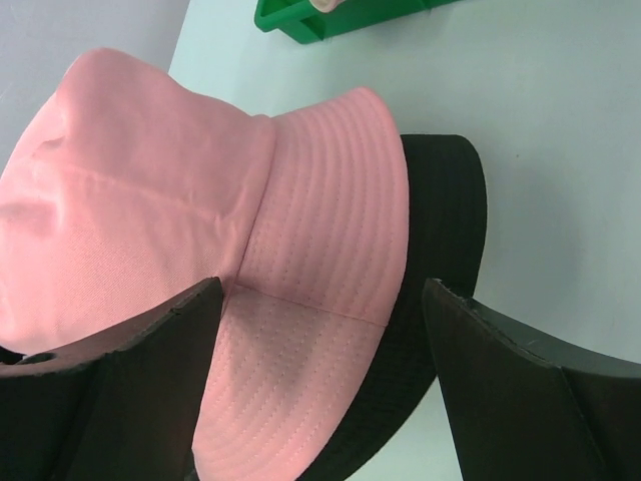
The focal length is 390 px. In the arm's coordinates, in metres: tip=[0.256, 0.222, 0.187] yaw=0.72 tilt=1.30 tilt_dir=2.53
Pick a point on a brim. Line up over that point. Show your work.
Brim: pixel (312, 296)
Where the gripper would land: (340, 291)
Gap right in the picture ≈ -0.009 m
Gap up in the picture ≈ -0.001 m
Picture right, in the arm's axes = (cos(yaw), sin(yaw)) = (cos(0.72), sin(0.72)) = (0.752, 0.659)
Picture up, in the arm's axes = (-sin(yaw), cos(yaw)) = (-0.659, 0.752)
Move = gap right * picture right + gap up * picture up = -0.009 * (0.752, 0.659) + (-0.001) * (-0.659, 0.752) = (-0.006, -0.007) m
Goal = tip + move = (0.256, 0.222) + (-0.006, -0.007) = (0.250, 0.215) m
Distance to move = sqrt((-0.006)^2 + (-0.007)^2) = 0.009 m
Lined up before moving (within 0.02 m)? 0.009 < 0.02, so yes
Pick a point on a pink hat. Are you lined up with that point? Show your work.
Pink hat: pixel (143, 189)
Where the gripper would land: (340, 291)
Gap right in the picture ≈ -0.046 m
Gap up in the picture ≈ 0.037 m
Picture right, in the arm's axes = (cos(yaw), sin(yaw)) = (cos(0.72), sin(0.72)) = (0.752, 0.659)
Picture up, in the arm's axes = (-sin(yaw), cos(yaw)) = (-0.659, 0.752)
Move = gap right * picture right + gap up * picture up = -0.046 * (0.752, 0.659) + 0.037 * (-0.659, 0.752) = (-0.059, -0.002) m
Goal = tip + move = (0.256, 0.222) + (-0.059, -0.002) = (0.197, 0.220) m
Distance to move = sqrt((-0.059)^2 + (-0.002)^2) = 0.059 m
Lined up (within 0.02 m)? 0.059 >= 0.02, so no
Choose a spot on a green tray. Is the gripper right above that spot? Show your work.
Green tray: pixel (307, 25)
Where the gripper would land: (340, 291)
Gap right in the picture ≈ -0.120 m
Gap up in the picture ≈ 0.311 m
Picture right, in the arm's axes = (cos(yaw), sin(yaw)) = (cos(0.72), sin(0.72)) = (0.752, 0.659)
Picture up, in the arm's axes = (-sin(yaw), cos(yaw)) = (-0.659, 0.752)
Move = gap right * picture right + gap up * picture up = -0.120 * (0.752, 0.659) + 0.311 * (-0.659, 0.752) = (-0.295, 0.155) m
Goal = tip + move = (0.256, 0.222) + (-0.295, 0.155) = (-0.039, 0.377) m
Distance to move = sqrt((-0.295)^2 + 0.155^2) = 0.333 m
Lined up (within 0.02 m)? 0.333 >= 0.02, so no
